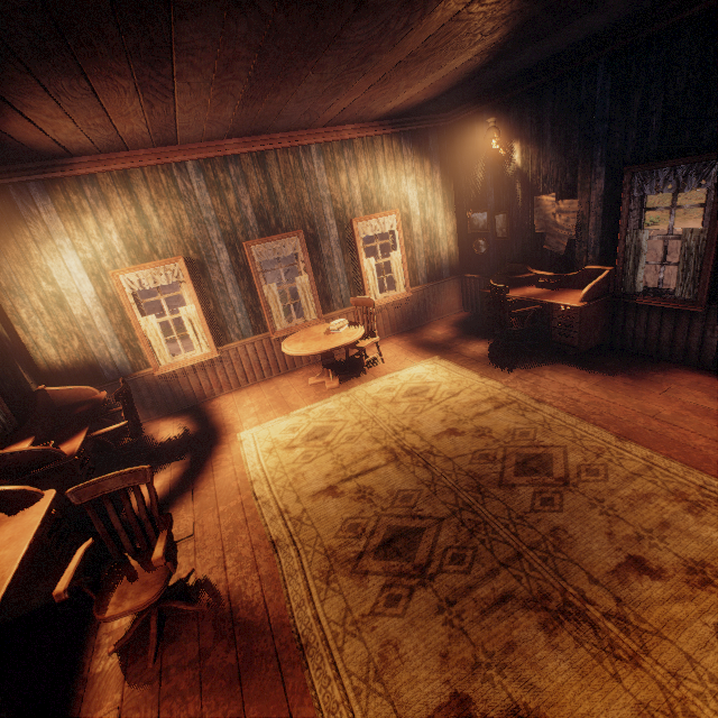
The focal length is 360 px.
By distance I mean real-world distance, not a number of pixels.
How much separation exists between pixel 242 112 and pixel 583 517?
18.3 feet

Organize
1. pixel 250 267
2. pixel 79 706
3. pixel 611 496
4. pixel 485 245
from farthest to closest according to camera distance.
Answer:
pixel 485 245, pixel 250 267, pixel 611 496, pixel 79 706

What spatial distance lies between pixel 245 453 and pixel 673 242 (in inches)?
661

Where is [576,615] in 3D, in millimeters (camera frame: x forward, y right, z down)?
(2266, 1370, 1618)

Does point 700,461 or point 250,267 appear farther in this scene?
point 250,267

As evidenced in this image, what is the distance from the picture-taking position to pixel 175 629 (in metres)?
2.72

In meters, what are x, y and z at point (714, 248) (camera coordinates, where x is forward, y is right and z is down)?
(4.02, 3.98, -1.24)

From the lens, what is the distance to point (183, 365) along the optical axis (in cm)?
604

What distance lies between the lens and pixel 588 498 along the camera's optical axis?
3.03 meters

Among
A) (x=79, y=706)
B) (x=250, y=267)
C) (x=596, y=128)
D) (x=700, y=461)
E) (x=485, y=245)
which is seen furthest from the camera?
(x=485, y=245)

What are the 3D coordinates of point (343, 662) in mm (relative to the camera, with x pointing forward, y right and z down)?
(2270, -96, 1918)

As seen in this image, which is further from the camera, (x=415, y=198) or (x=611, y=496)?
(x=415, y=198)

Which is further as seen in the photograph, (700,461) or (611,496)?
(700,461)

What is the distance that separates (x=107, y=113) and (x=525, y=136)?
5641 mm

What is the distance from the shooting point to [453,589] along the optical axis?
255 centimetres

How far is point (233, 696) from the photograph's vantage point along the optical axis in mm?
2258

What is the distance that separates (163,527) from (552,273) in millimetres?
6265

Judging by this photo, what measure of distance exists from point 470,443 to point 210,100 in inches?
181

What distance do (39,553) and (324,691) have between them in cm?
250

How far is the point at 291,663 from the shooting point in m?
2.37

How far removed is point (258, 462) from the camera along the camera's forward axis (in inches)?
172

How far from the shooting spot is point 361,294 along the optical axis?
7.21 meters

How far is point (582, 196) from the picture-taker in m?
5.18
